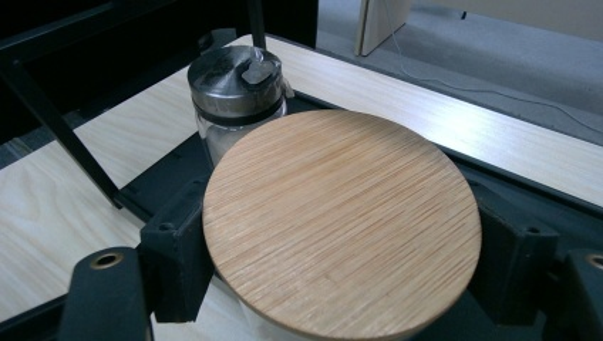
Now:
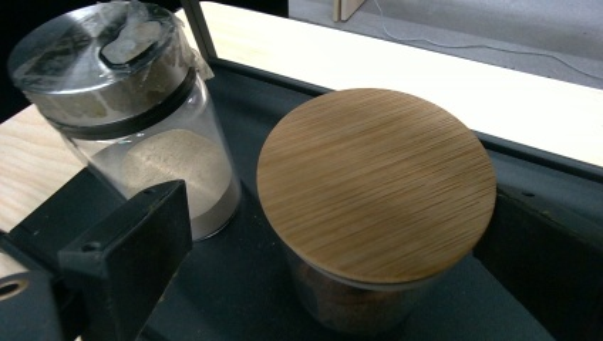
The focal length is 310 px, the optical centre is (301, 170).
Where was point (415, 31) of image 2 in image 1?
[430, 72]
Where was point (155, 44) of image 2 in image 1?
[271, 75]
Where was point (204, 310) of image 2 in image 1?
hidden
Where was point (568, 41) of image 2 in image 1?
[573, 95]
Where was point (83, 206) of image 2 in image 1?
[170, 178]
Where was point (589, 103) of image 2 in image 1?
[556, 144]
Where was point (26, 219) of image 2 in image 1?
[130, 183]
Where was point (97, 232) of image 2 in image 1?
on the gripper
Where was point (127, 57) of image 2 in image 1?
[257, 81]
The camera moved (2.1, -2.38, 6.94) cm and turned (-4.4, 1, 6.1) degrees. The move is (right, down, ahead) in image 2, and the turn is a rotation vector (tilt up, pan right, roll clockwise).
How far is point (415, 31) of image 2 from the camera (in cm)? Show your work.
In image 1: (430, 72)
Lens distortion: small
Corrected for the turn = (430, 72) rotated by (4.4, -1, -6.1) degrees = (415, 33)
Disparity in y = 33 - 31 = 2 px, too small to triangulate
Estimated depth ≈ 151.4 cm
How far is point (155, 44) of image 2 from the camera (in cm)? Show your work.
In image 1: (271, 75)
Lens distortion: small
Corrected for the turn = (271, 75) rotated by (4.4, -1, -6.1) degrees = (253, 52)
Disparity in x = 253 - 155 = 98 px
Pixels from centre = 253 - 301 = -48 px
Depth = (focal length × move right - pixels from centre × move ahead) / disparity = (310 × 2.1 - (-48) × 6.94) / 98 = (651 - (-333.12)) / 98 = 984.12 / 98 = 10.0 cm
